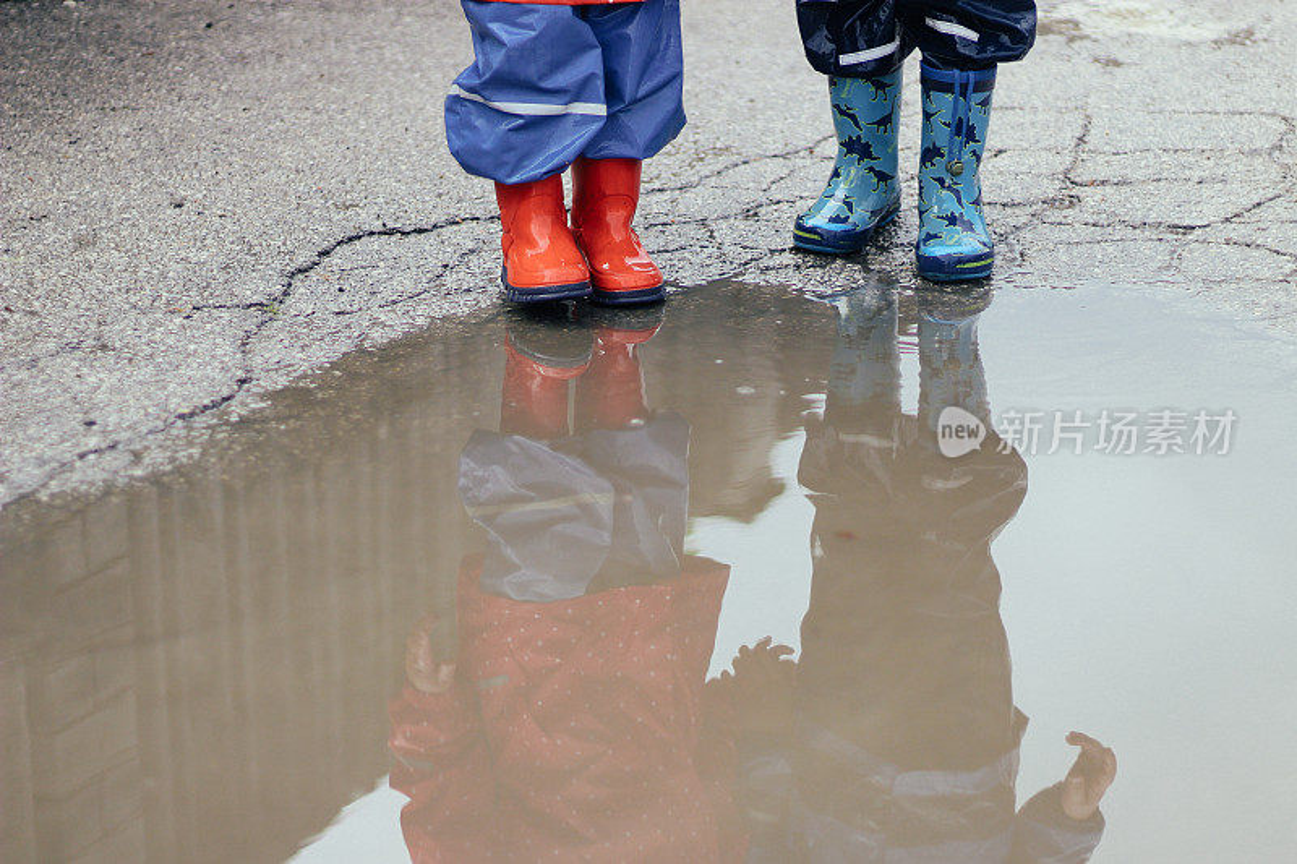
- If you measured the blue rubber boot @ (x=954, y=175) with a tape, what would you get along its longest side?
(a) 0.35 meters
(b) 0.20 meters
- b
- what is distance between the orange rubber boot @ (x=613, y=230) and the blue rubber boot @ (x=954, y=175)
(a) 0.53 meters
(b) 0.84 meters
(c) 1.33 meters
(d) 0.33 meters
- d
